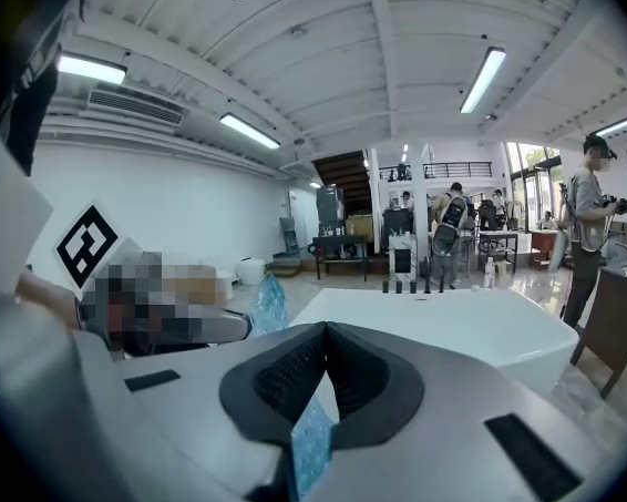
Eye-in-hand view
**What is the depth value of the spot at pixel (328, 204)? Round it.**
Looks like 3.8 metres.

**Is the spot at pixel (307, 176) nearer to the point the photo was taken from than the spot at pixel (264, 154)?**
no

**In the actual world, the spot at pixel (352, 150) is how far from the spot at pixel (360, 256)? Round it.**
My estimate is 2.3 metres.

**The spot at pixel (352, 150) and the spot at pixel (264, 163): which of them is farther from the lens?**
The spot at pixel (264, 163), it's more distant.

**How much distance separates the camera from the spot at pixel (348, 292)? Round it.**
It's 1.3 metres away.

**What's the camera depth reading for the spot at pixel (360, 256)? Round it.**
The depth is 3.6 metres.

